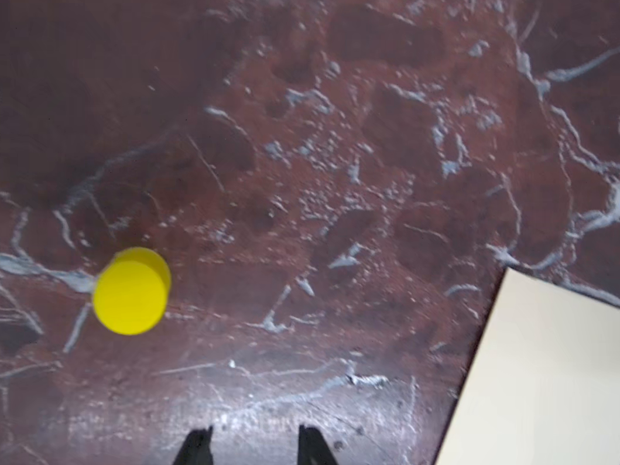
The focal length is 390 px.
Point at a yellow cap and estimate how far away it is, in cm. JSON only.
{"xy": [134, 283], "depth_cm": 13.7}
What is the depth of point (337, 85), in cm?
16.6
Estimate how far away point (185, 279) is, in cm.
16.5
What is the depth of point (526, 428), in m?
0.201
